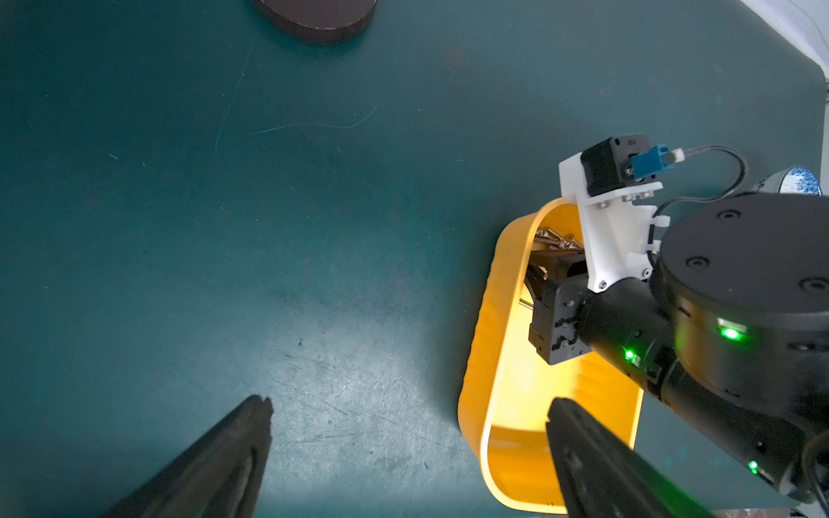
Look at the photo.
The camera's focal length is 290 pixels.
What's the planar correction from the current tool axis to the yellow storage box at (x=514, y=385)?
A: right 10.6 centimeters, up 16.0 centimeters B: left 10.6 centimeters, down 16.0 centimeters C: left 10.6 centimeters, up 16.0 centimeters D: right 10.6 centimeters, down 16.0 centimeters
D: right 10.6 centimeters, down 16.0 centimeters
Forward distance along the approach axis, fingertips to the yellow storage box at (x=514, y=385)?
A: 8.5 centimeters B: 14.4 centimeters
B: 14.4 centimeters
